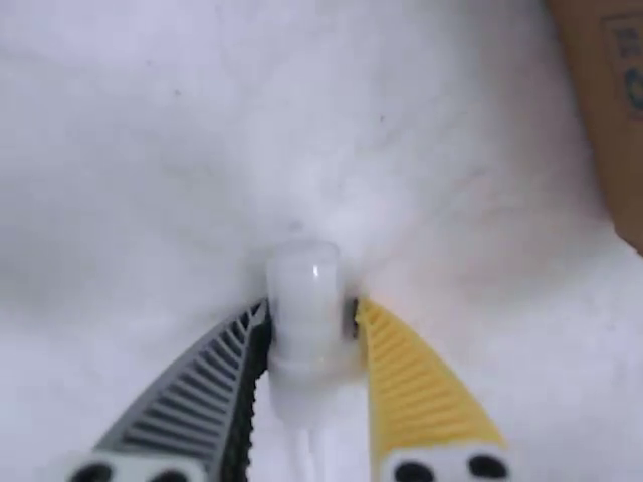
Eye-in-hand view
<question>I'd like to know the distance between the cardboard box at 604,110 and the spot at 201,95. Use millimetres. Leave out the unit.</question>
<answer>92</answer>
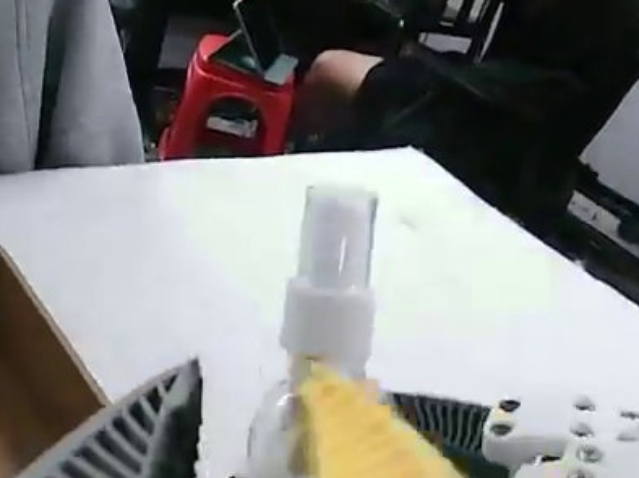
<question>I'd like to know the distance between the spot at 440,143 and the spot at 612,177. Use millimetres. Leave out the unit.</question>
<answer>1151</answer>
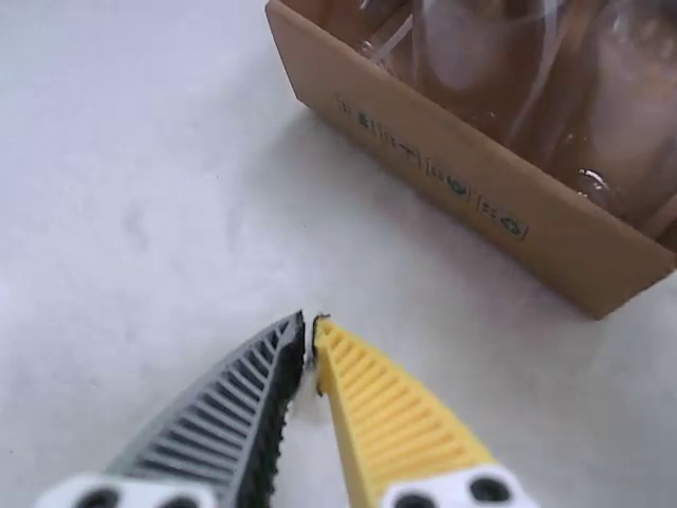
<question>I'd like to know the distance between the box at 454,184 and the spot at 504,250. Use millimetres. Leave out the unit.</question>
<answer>32</answer>
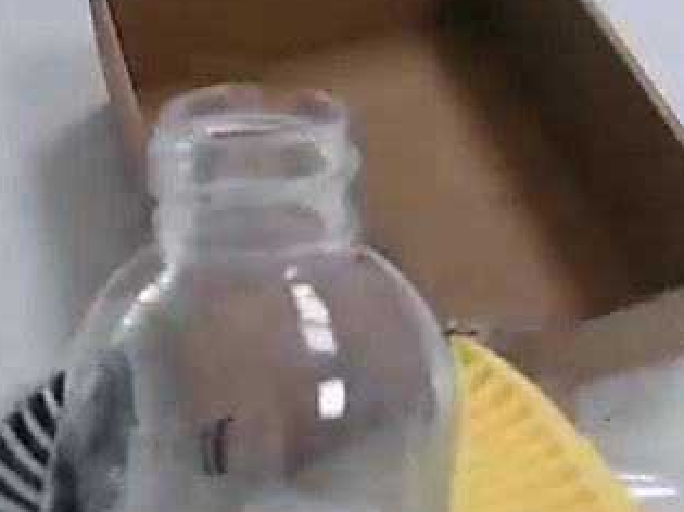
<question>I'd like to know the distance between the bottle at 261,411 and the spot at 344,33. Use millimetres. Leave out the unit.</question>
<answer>279</answer>
